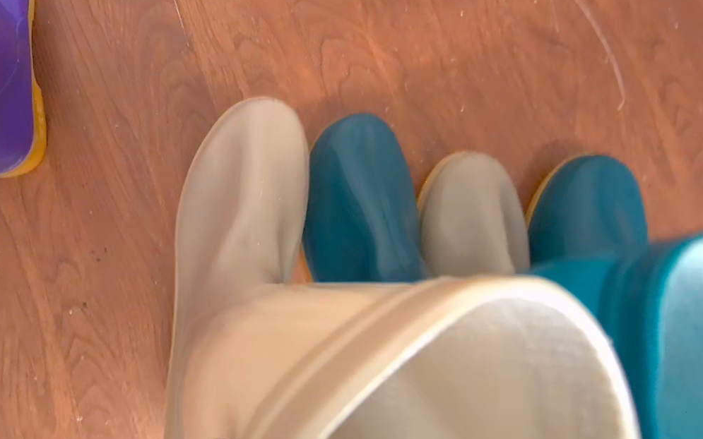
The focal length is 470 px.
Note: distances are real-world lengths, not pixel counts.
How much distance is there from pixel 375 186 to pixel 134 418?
0.798 feet

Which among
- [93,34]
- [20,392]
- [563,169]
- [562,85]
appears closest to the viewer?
[20,392]

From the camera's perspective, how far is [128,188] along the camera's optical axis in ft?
1.167

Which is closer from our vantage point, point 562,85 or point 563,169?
point 563,169

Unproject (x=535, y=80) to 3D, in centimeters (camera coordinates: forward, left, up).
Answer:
(45.2, -15.2, 11.4)

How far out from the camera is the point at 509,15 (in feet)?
1.484

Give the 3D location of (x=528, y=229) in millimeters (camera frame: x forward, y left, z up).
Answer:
(429, -135, -5)

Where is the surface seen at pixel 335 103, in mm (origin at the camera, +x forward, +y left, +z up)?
(405, 17, 92)

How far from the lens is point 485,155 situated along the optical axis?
0.400 m

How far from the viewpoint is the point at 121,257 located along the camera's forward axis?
350mm

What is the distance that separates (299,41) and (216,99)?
8.6cm

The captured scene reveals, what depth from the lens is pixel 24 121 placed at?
11.64 inches

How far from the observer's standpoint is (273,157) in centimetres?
34.1

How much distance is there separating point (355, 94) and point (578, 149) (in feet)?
0.636

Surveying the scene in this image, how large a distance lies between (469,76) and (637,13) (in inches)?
6.55

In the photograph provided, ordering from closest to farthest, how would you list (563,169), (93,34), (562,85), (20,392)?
1. (20,392)
2. (93,34)
3. (563,169)
4. (562,85)

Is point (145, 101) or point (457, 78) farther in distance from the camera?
point (457, 78)

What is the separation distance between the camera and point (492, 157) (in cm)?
43.6

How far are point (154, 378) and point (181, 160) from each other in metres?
0.161

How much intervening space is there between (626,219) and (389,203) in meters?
0.174

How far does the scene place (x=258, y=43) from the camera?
39.3 centimetres

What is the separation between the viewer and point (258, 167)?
33.0 cm

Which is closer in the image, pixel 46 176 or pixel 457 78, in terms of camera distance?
pixel 46 176
